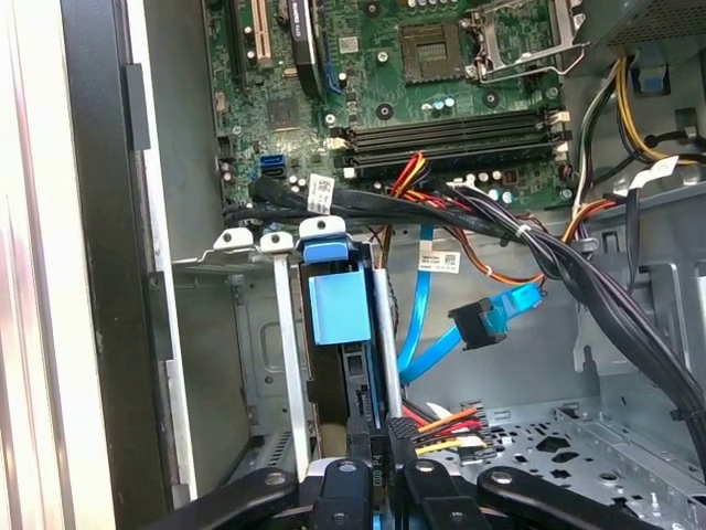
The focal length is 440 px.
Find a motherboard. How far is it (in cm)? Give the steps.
Location: (441, 66)
Edge pixels: (214, 104), (562, 104)
Apparent size = 562 - 214 = 348 px
Actual size ≈ 24.3 cm
Distance = focal length × actual size / apparent size = 440 × 24.3 / 348 = 30.7 cm
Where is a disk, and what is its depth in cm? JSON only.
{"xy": [337, 309], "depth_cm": 16.6}
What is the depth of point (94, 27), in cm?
15.2
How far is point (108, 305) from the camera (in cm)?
15.0
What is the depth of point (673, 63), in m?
0.311
